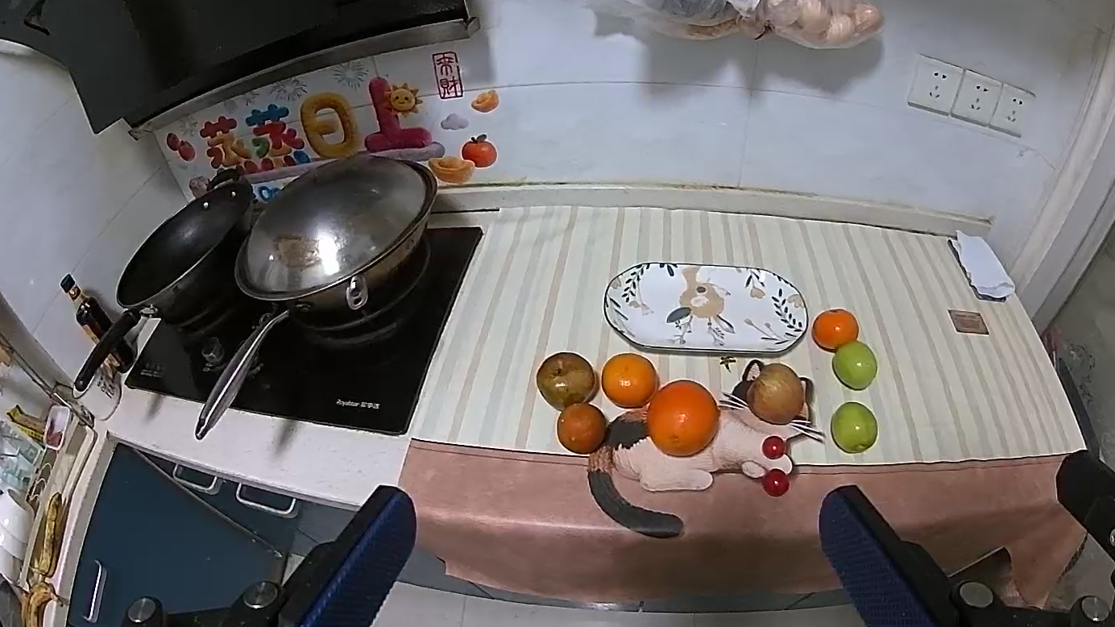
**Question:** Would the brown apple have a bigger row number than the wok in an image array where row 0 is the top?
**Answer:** Yes

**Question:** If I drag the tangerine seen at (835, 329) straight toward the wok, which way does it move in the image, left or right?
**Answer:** Left

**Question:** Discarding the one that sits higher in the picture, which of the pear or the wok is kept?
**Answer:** The pear

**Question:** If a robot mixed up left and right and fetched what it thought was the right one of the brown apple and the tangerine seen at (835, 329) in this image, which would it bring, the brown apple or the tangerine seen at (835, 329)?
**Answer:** The brown apple

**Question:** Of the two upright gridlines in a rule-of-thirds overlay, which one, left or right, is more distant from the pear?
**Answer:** Left

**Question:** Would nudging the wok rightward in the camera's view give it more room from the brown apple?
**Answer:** No

